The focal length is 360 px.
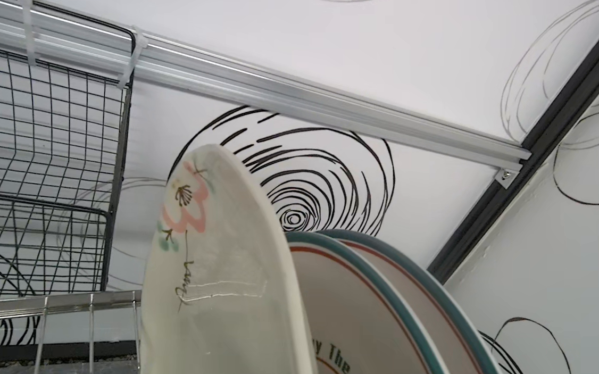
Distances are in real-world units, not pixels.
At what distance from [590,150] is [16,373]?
2.622ft

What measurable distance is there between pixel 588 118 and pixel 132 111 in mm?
568

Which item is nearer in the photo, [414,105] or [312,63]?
[312,63]

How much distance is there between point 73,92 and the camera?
1.069 ft

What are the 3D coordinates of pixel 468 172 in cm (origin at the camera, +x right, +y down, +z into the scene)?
(25.8, -1.9, 53.4)

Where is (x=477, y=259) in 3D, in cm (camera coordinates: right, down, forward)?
(30.6, 11.9, 59.1)

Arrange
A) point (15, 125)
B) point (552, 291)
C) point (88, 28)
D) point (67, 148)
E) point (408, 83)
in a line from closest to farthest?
point (88, 28) → point (15, 125) → point (67, 148) → point (408, 83) → point (552, 291)

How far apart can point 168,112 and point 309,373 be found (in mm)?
350

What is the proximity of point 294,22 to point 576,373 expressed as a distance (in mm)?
527

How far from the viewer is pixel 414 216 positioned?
567 mm

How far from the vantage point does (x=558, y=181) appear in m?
0.492

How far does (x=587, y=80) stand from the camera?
457 millimetres

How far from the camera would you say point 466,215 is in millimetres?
593

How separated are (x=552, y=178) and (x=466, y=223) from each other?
142 mm

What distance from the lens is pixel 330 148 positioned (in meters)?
0.455

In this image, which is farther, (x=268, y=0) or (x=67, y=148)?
(x=67, y=148)

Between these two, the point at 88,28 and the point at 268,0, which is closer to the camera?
the point at 88,28

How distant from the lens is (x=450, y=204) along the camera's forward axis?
568 millimetres

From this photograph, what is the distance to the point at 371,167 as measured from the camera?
0.488 m

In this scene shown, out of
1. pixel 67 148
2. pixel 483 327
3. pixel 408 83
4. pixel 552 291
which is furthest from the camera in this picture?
pixel 483 327

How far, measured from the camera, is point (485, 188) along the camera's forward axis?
1.846 ft

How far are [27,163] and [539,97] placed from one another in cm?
61.7

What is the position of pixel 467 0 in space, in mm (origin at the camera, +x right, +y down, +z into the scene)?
(178, -183, 382)
